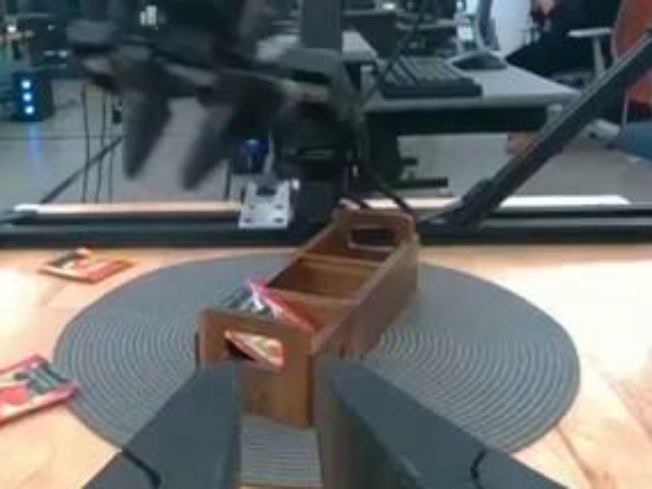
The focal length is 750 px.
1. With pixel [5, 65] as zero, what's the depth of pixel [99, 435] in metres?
Approx. -4.410 metres.
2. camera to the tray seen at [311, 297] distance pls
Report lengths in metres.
Approx. 0.533 metres.
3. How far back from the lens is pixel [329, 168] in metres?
Approx. 0.750 metres.
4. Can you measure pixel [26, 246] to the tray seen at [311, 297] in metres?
Approx. 0.379 metres.
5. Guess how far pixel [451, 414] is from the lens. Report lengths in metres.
Approx. 0.464 metres.
